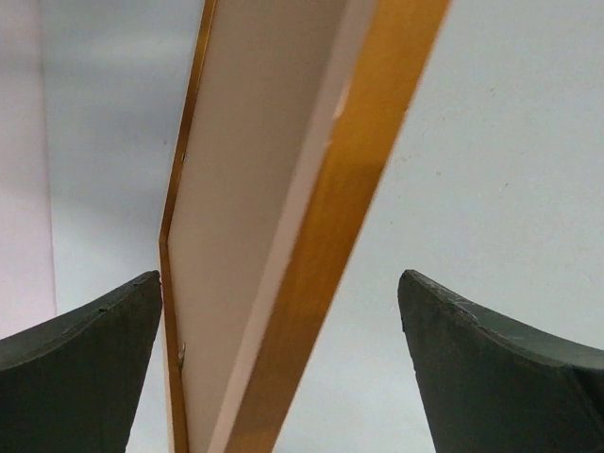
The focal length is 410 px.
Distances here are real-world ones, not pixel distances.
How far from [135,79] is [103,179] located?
0.143 metres

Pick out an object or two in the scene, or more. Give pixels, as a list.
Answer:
- pale panel (258,170)

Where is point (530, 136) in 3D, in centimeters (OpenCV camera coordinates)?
(15.1, -6.0, 27.4)

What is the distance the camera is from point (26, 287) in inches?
23.27

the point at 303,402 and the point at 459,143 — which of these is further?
the point at 303,402

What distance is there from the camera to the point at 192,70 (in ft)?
1.243

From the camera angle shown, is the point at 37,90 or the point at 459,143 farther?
the point at 37,90

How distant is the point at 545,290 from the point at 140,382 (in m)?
0.274

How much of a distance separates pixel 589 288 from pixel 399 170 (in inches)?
5.86

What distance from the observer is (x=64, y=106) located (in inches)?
20.73

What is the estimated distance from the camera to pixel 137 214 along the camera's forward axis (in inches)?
19.40

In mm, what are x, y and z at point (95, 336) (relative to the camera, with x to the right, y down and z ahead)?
(-49, 26, 94)

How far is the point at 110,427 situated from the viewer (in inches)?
4.01

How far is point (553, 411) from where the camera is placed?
0.065 metres

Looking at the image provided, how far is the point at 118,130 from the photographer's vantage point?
0.482 metres

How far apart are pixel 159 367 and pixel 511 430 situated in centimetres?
52.5

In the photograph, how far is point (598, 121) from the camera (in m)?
0.256

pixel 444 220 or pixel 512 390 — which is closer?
pixel 512 390
